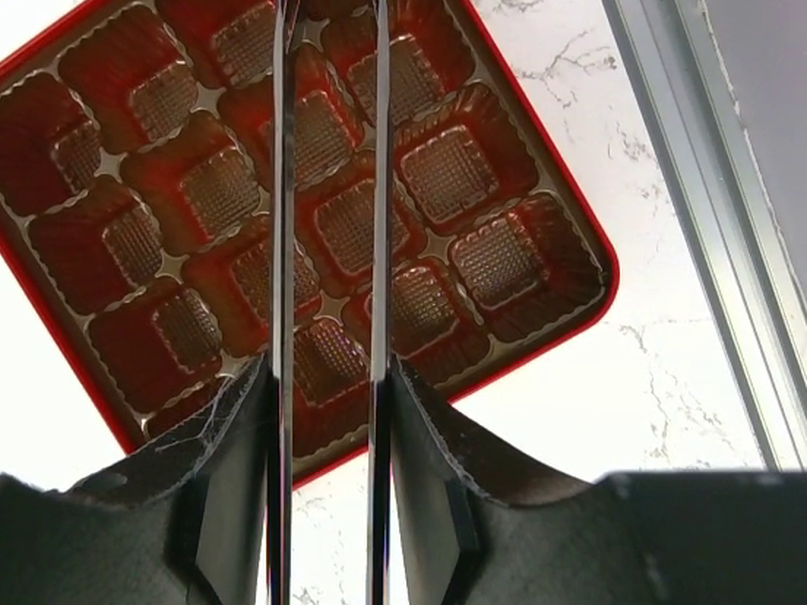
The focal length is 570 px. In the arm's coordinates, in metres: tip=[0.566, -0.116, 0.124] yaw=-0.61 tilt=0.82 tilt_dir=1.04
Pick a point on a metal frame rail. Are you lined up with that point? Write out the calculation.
Metal frame rail: at (690, 160)
Going straight down, the gripper lands at: (351, 329)
Offset right in the picture ~ 0.147 m
Offset up in the picture ~ 0.072 m
Picture right, in the arm's axes = (cos(yaw), sin(yaw)) = (cos(-0.61), sin(-0.61)) = (0.820, -0.573)
Picture up, in the arm's axes = (-sin(yaw), cos(yaw)) = (0.573, 0.820)
Move = offset right * picture right + offset up * picture up = 0.147 * (0.820, -0.573) + 0.072 * (0.573, 0.820) = (0.162, -0.025) m
Target = tip + move = (0.566, -0.116) + (0.162, -0.025) = (0.728, -0.141) m
Distance to move = sqrt(0.162**2 + (-0.025)**2) = 0.164 m
Lined up (within 0.02 m)? 0.164 >= 0.02, so no
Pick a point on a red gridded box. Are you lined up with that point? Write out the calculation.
Red gridded box: at (91, 233)
Going straight down, the gripper lands at: (351, 329)
Offset right in the picture ~ -0.109 m
Offset up in the picture ~ 0.042 m
Picture right, in the arm's axes = (cos(yaw), sin(yaw)) = (cos(-0.61), sin(-0.61)) = (0.820, -0.573)
Picture up, in the arm's axes = (-sin(yaw), cos(yaw)) = (0.573, 0.820)
Move = offset right * picture right + offset up * picture up = -0.109 * (0.820, -0.573) + 0.042 * (0.573, 0.820) = (-0.065, 0.097) m
Target = tip + move = (0.566, -0.116) + (-0.065, 0.097) = (0.501, -0.019) m
Distance to move = sqrt((-0.065)**2 + 0.097**2) = 0.117 m
Lined up (within 0.02 m)? 0.117 >= 0.02, so no
